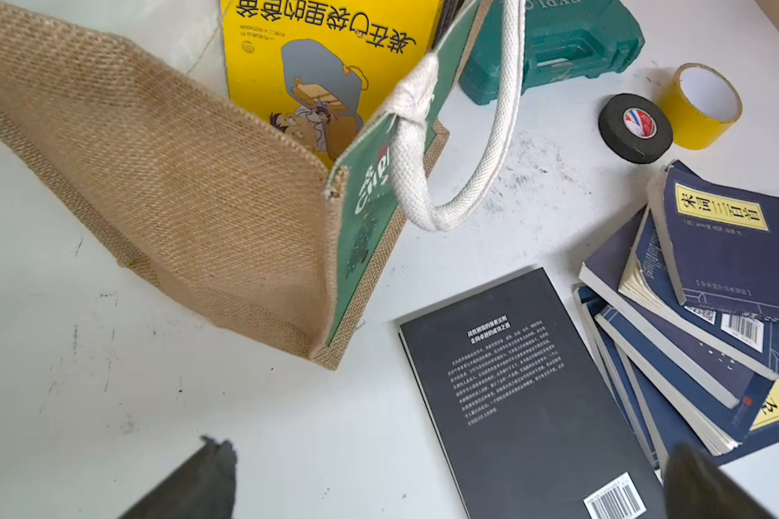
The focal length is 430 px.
farther from the fingertips — the black book at (x=562, y=493) or the canvas bag at (x=213, y=205)?
black book
Would a leftward move of the gripper carry it away from the navy book at (x=756, y=251)?
yep
If you start at the navy book at (x=756, y=251) and move toward the black book at (x=562, y=493) in the picture, do you go down or up?
down
If the navy book at (x=756, y=251) is the reference, is the canvas bag at (x=213, y=205) farther from the camera or closer?
closer
